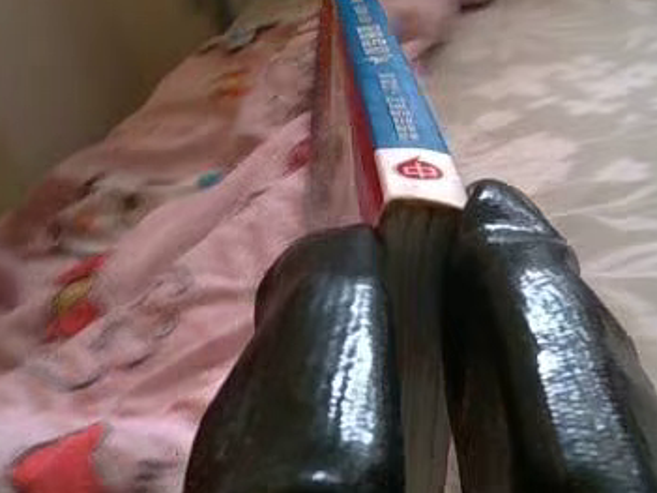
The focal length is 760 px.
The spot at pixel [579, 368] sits 60 millimetres from the camera.
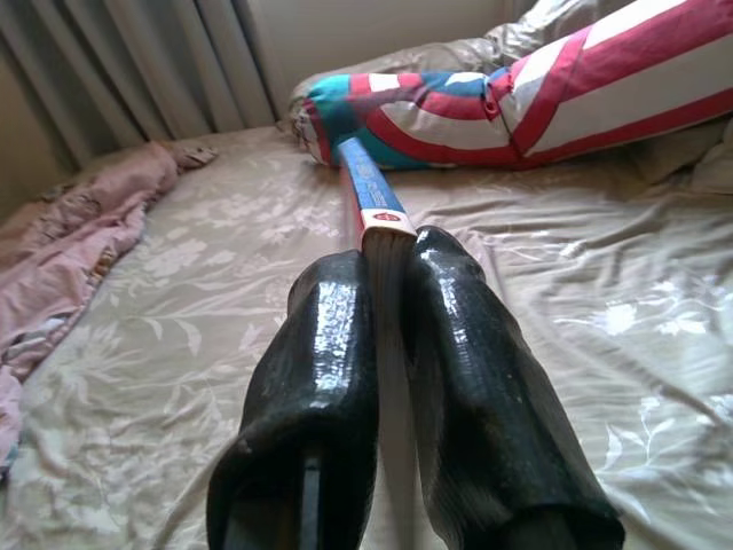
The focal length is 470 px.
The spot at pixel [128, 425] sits 571 millimetres from the camera.
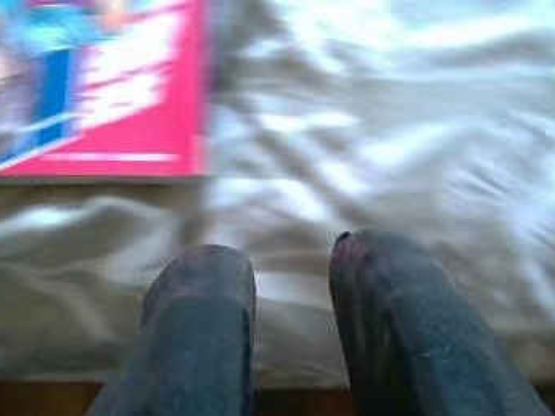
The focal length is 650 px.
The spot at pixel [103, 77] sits 274 millimetres from the camera.
